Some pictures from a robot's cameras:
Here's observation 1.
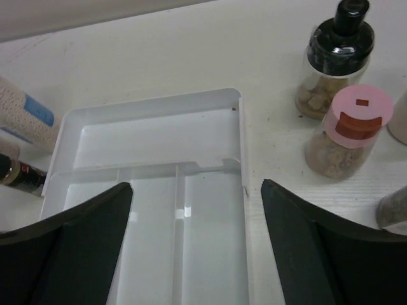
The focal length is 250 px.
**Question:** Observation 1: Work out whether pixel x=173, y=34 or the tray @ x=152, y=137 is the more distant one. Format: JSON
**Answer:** {"value": "pixel x=173, y=34"}

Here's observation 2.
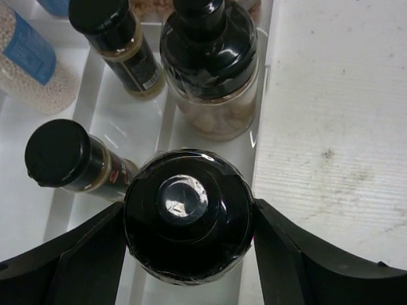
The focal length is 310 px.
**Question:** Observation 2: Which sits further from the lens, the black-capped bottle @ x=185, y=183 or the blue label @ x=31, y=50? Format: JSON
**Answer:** {"value": "blue label"}

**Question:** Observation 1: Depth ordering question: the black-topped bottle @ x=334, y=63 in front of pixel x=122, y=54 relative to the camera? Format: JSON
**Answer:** {"value": true}

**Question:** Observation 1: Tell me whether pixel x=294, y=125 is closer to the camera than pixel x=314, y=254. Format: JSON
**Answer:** {"value": false}

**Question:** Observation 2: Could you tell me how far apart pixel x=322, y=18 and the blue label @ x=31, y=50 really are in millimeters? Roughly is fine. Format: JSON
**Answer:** {"value_mm": 258}

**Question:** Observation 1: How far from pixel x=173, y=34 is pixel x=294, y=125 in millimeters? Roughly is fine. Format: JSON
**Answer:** {"value_mm": 282}

